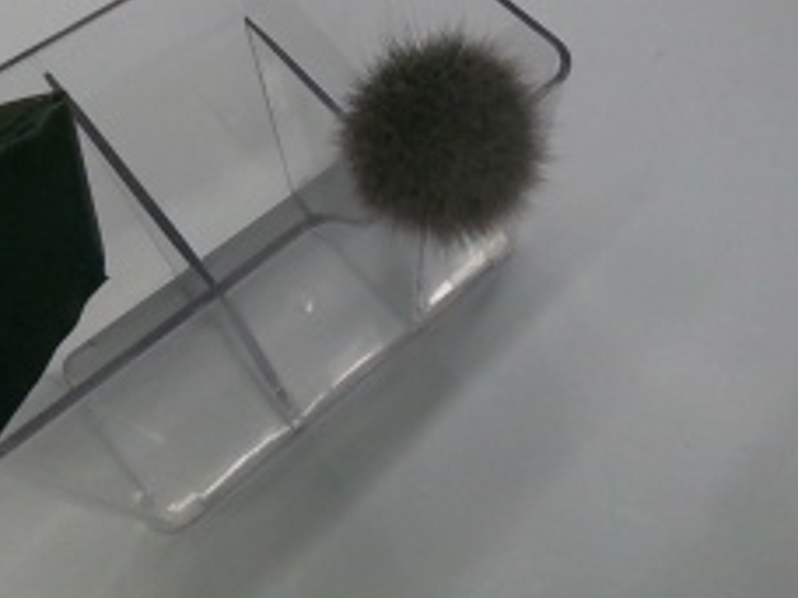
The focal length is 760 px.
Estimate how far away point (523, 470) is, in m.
0.197
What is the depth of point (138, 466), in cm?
19.4
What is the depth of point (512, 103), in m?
0.096
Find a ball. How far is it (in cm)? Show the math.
Pixel: (442, 134)
Edges: (358, 86), (534, 187)
Size in the image = √((534 − 358)² + (187 − 86)²) = 203 px
Actual size ≈ 2.6 cm
Depth = focal length × actual size / size in the image = 760 × 2.6 / 203 = 9.7 cm
